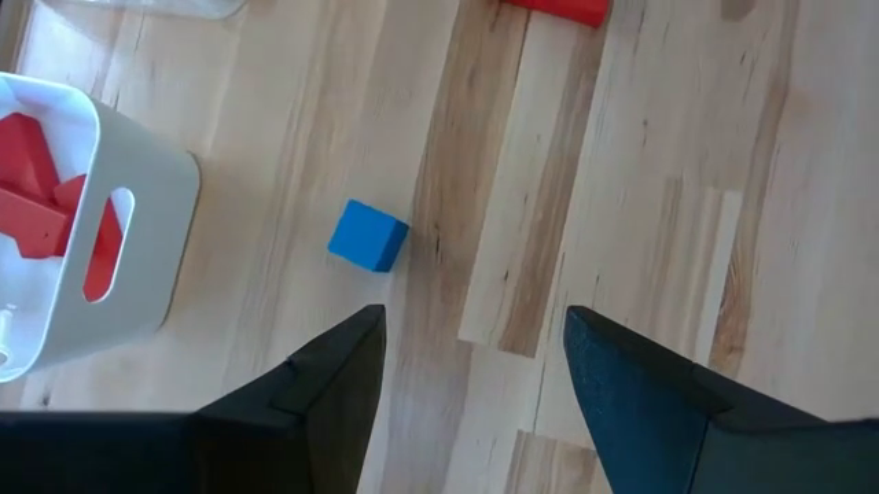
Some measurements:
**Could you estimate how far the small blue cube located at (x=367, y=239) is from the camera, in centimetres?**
23.4

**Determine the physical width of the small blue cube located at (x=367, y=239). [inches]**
1.4

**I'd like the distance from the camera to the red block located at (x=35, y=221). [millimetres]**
256

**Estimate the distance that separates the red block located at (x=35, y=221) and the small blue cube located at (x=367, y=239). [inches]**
7.9

